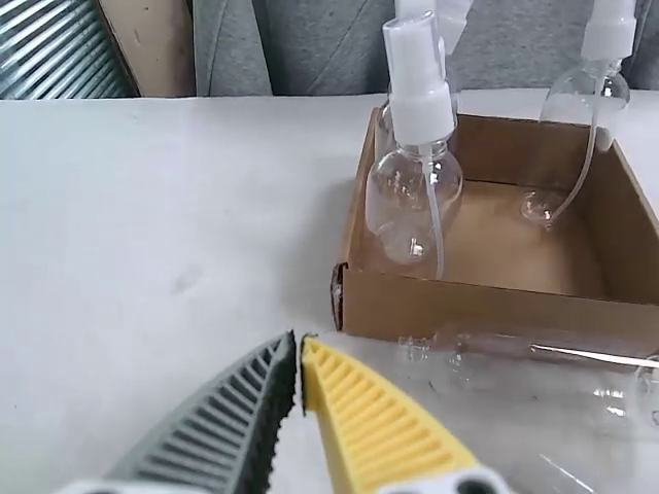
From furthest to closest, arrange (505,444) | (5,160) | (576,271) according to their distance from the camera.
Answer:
(5,160) → (576,271) → (505,444)

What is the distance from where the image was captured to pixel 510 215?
0.375 m

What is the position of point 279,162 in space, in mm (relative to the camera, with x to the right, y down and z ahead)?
(-48, -81, 428)

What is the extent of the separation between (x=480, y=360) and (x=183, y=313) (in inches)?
7.38

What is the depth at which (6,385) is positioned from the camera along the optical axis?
0.899 ft

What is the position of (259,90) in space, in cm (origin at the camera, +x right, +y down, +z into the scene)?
(-8.6, -19.2, 56.1)

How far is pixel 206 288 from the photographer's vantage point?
0.322 m

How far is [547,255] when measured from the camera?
1.119ft

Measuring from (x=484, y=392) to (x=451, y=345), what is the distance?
3.1 centimetres

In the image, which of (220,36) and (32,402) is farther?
(220,36)

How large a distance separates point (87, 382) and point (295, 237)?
0.166m

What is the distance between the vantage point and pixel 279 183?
1.330 ft

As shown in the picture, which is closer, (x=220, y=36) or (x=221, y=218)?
(x=221, y=218)

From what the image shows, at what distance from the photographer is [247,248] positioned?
34.8cm

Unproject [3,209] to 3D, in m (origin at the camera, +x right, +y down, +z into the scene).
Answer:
(-0.282, -0.034, 0.401)

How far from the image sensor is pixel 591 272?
0.326m

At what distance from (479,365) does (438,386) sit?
26 mm

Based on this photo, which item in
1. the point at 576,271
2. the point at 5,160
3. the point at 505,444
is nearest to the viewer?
the point at 505,444

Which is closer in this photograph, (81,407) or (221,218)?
(81,407)

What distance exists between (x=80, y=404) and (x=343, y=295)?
0.525 ft

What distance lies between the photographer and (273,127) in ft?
1.558

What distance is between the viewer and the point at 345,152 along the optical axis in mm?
432

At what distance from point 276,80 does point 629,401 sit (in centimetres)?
48.6
